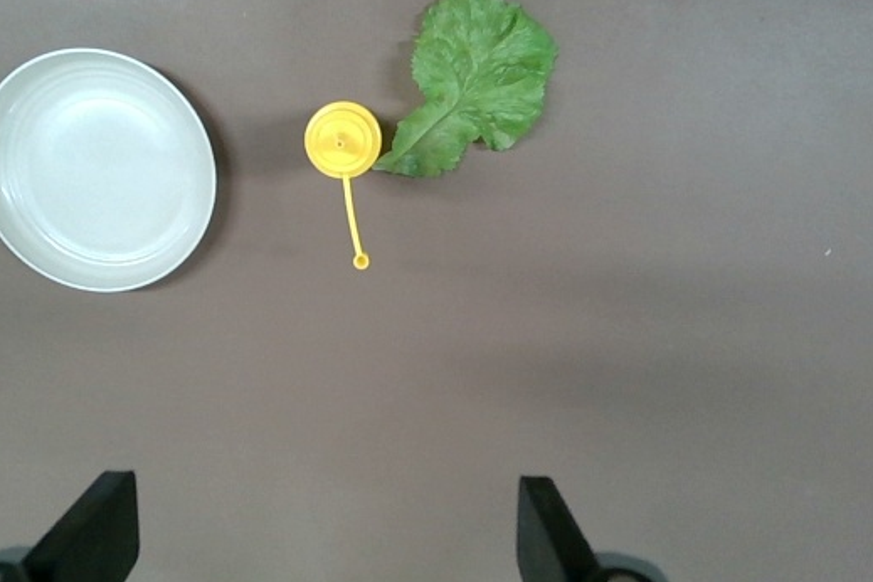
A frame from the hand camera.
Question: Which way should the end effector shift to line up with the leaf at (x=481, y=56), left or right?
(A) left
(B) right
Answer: B

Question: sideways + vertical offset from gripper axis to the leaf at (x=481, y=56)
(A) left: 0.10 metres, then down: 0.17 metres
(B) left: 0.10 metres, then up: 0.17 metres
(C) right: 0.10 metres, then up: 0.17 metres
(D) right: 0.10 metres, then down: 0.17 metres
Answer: C

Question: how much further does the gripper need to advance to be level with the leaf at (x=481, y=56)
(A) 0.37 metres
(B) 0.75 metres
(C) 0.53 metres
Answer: A

